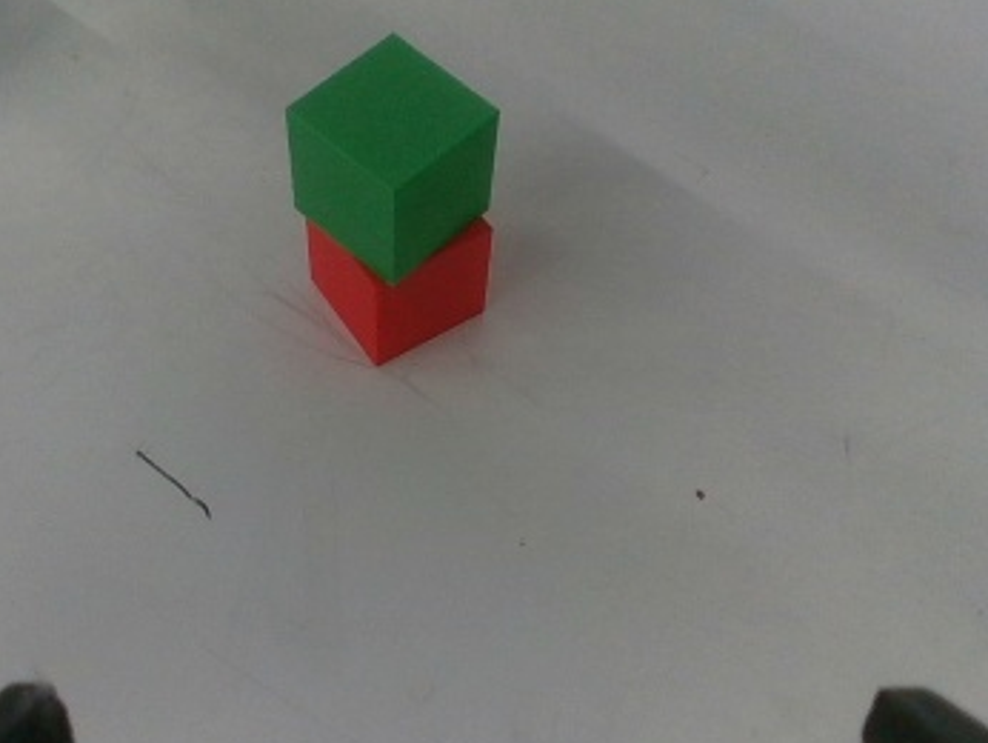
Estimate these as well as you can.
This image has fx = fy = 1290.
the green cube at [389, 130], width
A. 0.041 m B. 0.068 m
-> B
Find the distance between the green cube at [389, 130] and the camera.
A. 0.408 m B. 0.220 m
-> A
